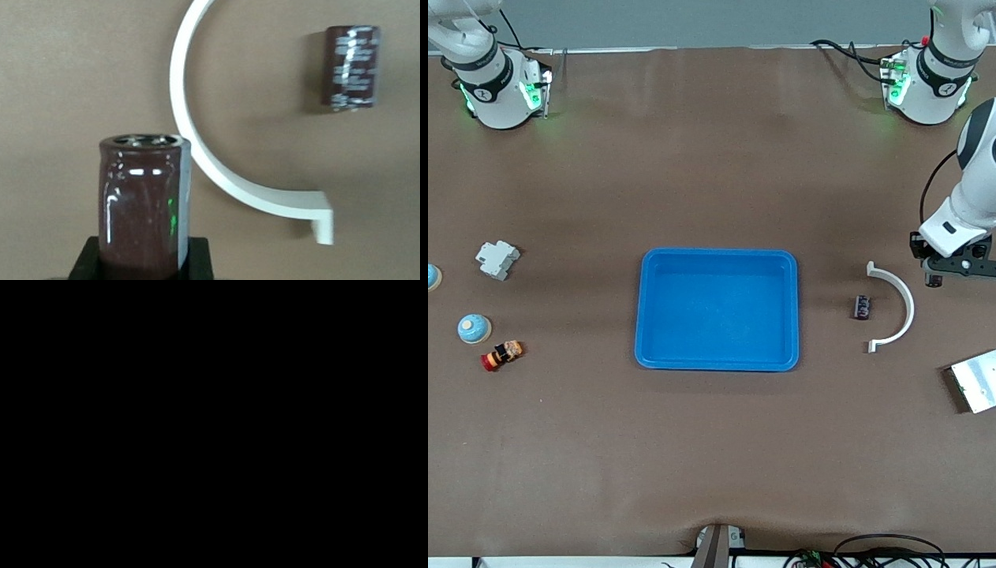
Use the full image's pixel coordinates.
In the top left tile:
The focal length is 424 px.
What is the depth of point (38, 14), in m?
0.273
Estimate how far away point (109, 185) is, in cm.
13.3
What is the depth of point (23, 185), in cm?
28.9
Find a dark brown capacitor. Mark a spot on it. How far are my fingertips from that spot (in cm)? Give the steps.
Where the fingertips would meet: at (146, 276), depth ≈ 16.4 cm
Dark brown capacitor: at (141, 210), depth ≈ 12.9 cm
Forward = object depth - fingertip depth = 12.9 - 16.4 = -3.5 cm
Right of the fingertips ≈ 0.1 cm
Down from the fingertips ≈ -3.4 cm
Distance = sqrt(forward^2 + right^2 + down^2) = sqrt((-3.5)^2 + 0.1^2 + (-3.4)^2) = 4.9 cm
